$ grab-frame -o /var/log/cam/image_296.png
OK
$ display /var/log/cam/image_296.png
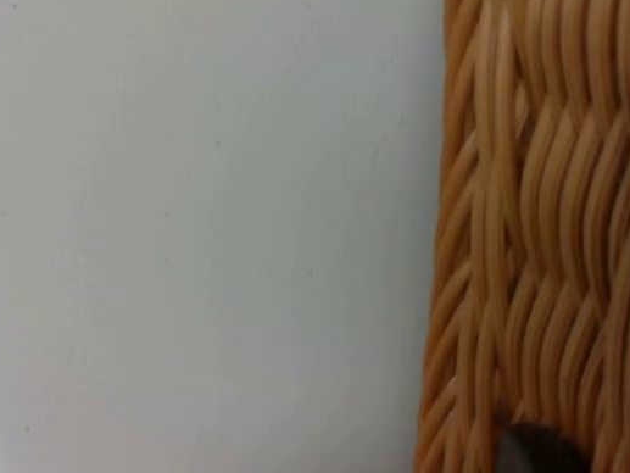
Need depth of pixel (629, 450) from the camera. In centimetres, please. About 9.4 cm.
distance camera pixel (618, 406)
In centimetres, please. About 9.6 cm.
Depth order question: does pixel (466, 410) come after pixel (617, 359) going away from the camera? Yes.
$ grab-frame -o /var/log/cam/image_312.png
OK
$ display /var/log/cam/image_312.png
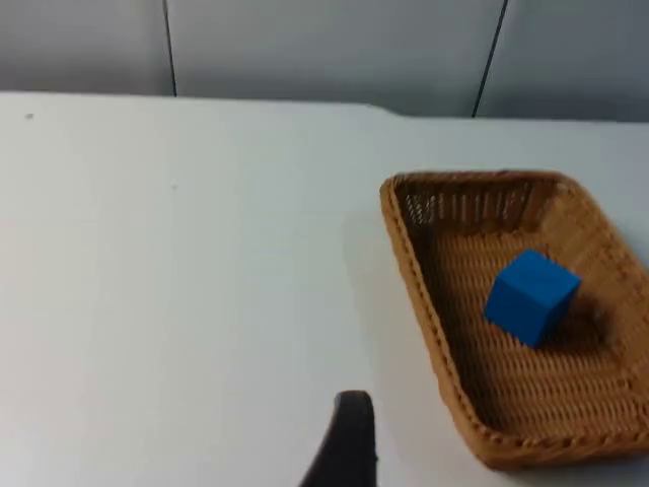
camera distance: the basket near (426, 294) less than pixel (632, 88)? Yes.
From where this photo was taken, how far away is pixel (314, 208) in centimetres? About 64.8 cm.
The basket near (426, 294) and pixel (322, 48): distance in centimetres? About 45.0 cm.
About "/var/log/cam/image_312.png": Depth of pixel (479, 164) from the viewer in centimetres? About 72.9 cm.
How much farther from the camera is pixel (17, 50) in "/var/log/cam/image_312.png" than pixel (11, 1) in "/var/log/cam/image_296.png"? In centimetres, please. 62.8 cm.
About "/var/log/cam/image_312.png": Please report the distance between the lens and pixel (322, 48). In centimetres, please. About 80.5 cm.
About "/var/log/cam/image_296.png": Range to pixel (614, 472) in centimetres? About 9.8 cm.
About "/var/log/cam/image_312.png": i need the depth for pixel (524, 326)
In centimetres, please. About 50.6 cm.
